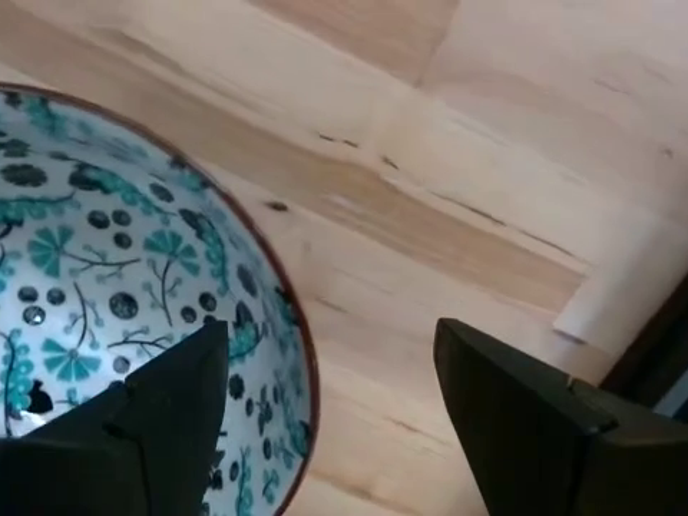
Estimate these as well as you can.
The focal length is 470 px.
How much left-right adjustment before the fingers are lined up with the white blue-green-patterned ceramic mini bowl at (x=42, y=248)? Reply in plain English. The left/right displacement of the white blue-green-patterned ceramic mini bowl at (x=42, y=248) relative to the tool tip is 3.5 in left.
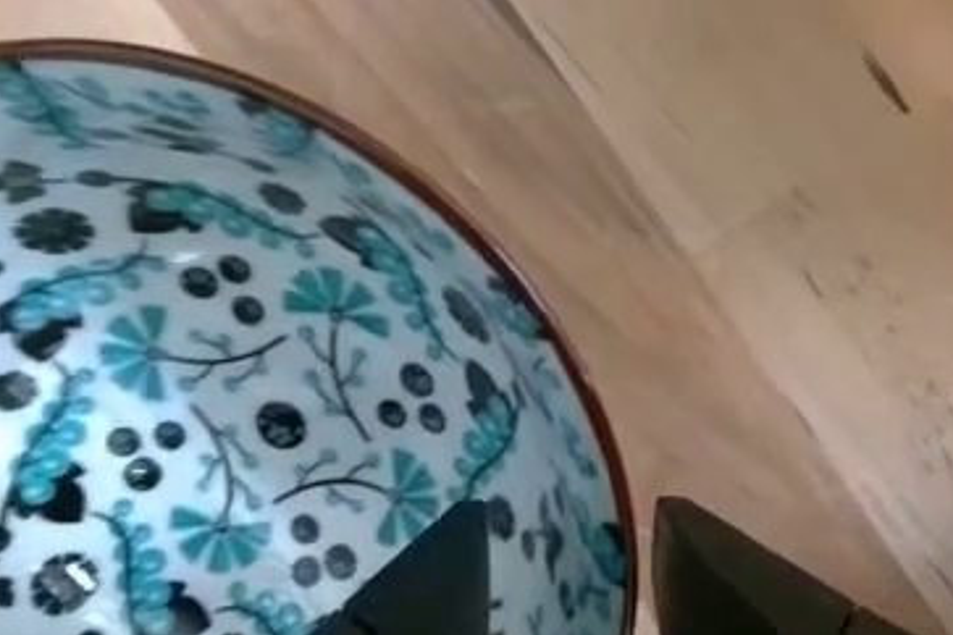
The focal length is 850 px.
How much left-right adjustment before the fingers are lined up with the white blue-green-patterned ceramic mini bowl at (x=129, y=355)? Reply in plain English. The left/right displacement of the white blue-green-patterned ceramic mini bowl at (x=129, y=355) relative to the tool tip is 2.8 in left.
